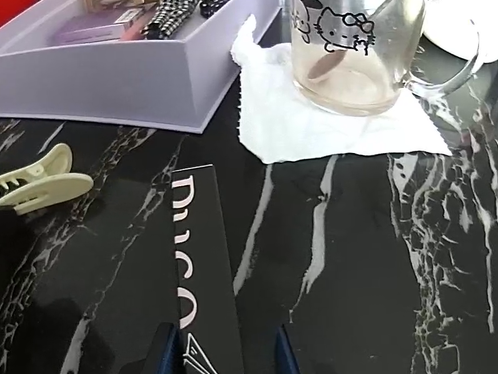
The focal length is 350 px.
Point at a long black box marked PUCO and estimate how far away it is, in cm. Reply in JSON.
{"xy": [207, 302], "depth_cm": 11.1}
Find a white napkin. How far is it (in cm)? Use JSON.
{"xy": [327, 125], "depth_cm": 18.7}
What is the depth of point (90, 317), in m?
0.139
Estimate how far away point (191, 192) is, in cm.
13.6
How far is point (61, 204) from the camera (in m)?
0.174
